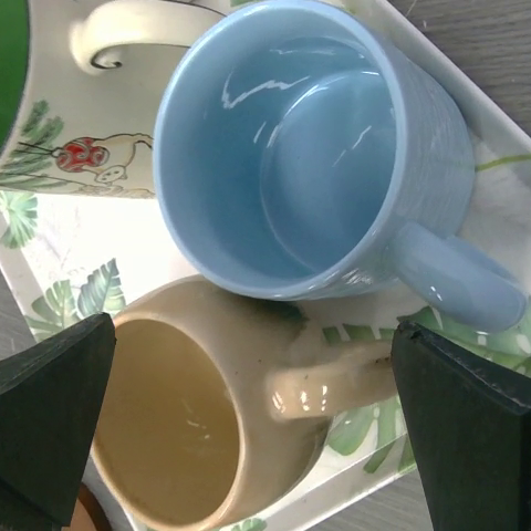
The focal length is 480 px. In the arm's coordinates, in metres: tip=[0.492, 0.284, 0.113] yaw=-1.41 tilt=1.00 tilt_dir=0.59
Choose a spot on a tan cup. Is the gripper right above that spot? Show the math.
Tan cup: at (231, 386)
Spot straight below the gripper: (357, 309)
Gap right in the picture ≈ -0.007 m
Gap up in the picture ≈ -0.019 m
Picture right, in the arm's axes = (cos(yaw), sin(yaw)) = (cos(-1.41), sin(-1.41)) = (0.160, -0.987)
Picture up, in the arm's axes = (-sin(yaw), cos(yaw)) = (0.987, 0.160)
Move = gap right · picture right + gap up · picture up = -0.007 · (0.160, -0.987) + (-0.019) · (0.987, 0.160) = (-0.020, 0.004) m
Goal = tip + move = (0.492, 0.284) + (-0.020, 0.004) = (0.472, 0.288) m
Distance to move = √((-0.020)² + 0.004²) = 0.02040 m
Lined up (within 0.02 m)? 0.02040 ≥ 0.02, so no
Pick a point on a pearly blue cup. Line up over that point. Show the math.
Pearly blue cup: at (315, 155)
Spot straight below the gripper: (357, 309)
Gap right in the picture ≈ -0.014 m
Gap up in the picture ≈ 0.070 m
Picture right, in the arm's axes = (cos(yaw), sin(yaw)) = (cos(-1.41), sin(-1.41)) = (0.160, -0.987)
Picture up, in the arm's axes = (-sin(yaw), cos(yaw)) = (0.987, 0.160)
Move = gap right · picture right + gap up · picture up = -0.014 · (0.160, -0.987) + 0.070 · (0.987, 0.160) = (0.067, 0.025) m
Goal = tip + move = (0.492, 0.284) + (0.067, 0.025) = (0.559, 0.309) m
Distance to move = √(0.067² + 0.025²) = 0.072 m
Already lined up (within 0.02 m)? 0.072 ≥ 0.02, so no
